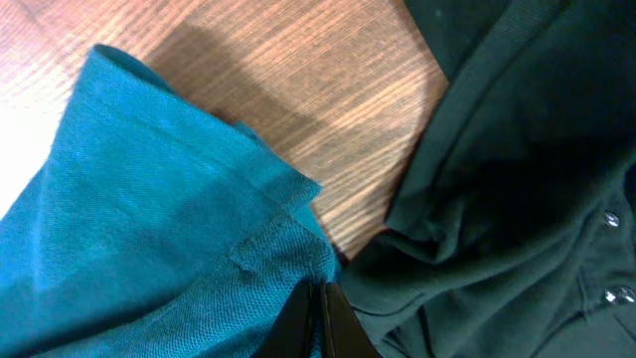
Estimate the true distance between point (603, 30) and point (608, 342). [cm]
The actual distance between point (603, 30) and point (608, 342) is close to 16.3 centimeters.

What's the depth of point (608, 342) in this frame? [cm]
Along the camera's viewing axis, point (608, 342) is 17.7 centimeters out.

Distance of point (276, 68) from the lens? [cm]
The range from the camera to point (276, 68) is 16.0 centimeters.

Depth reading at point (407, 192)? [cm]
The estimated depth of point (407, 192) from the camera is 16.5 centimeters.

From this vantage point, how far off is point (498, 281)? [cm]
The z-distance from the camera to point (498, 281) is 14.9 centimeters.

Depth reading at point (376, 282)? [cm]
Seen from the camera, point (376, 282) lies at a depth of 16.2 centimeters.

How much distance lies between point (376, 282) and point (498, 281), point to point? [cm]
Point (376, 282) and point (498, 281) sit about 5.6 centimeters from each other.

